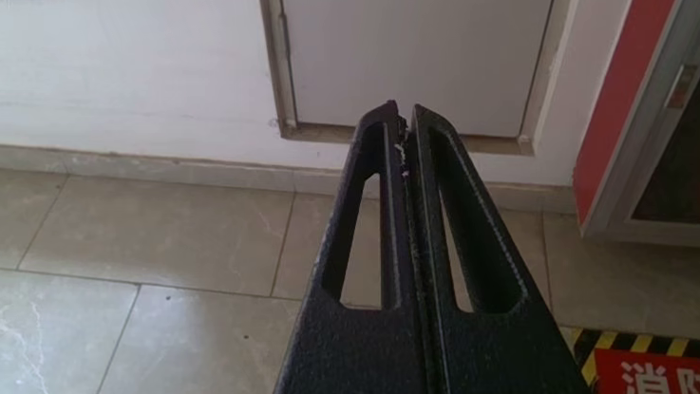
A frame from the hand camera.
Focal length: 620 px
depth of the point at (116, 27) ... 4 feet.
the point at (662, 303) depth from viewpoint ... 4 feet.
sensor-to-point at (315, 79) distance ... 4 feet.
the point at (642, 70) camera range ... 3 feet.
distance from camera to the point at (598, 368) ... 4 feet.
